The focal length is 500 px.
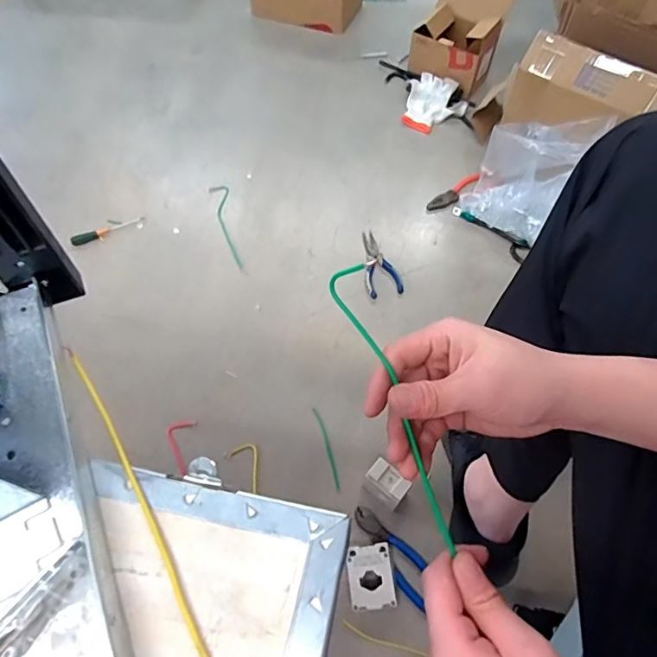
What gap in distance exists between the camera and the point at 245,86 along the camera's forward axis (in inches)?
47.86

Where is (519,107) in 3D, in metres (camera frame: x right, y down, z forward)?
(0.388, -0.449, 1.013)

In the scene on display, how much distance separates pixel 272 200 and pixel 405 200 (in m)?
0.285

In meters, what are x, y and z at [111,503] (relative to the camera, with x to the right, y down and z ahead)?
(-0.138, 0.111, 0.316)

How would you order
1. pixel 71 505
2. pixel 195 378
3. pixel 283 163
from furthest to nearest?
1. pixel 283 163
2. pixel 195 378
3. pixel 71 505

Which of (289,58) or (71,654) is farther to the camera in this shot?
(289,58)

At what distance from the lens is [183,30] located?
55.27 inches

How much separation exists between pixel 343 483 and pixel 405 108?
0.876 meters

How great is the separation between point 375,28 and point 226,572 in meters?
1.451

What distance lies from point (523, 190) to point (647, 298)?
0.642 meters

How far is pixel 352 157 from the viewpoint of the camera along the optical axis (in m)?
1.128

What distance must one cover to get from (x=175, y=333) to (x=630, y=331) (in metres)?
0.714

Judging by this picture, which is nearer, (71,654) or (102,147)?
(71,654)

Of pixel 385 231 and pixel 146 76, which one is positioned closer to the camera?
pixel 385 231

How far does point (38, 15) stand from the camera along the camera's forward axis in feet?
4.630

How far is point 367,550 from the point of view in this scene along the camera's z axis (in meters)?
0.700

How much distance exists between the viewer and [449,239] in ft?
3.307

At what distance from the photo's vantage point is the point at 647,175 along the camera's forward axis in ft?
1.298

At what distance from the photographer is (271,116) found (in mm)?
1177

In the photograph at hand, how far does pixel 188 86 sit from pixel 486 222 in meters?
0.768

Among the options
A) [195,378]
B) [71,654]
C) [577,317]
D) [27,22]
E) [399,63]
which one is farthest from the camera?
[27,22]

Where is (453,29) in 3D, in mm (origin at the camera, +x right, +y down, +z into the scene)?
(297, -711, 1185)

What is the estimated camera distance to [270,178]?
1094 millimetres
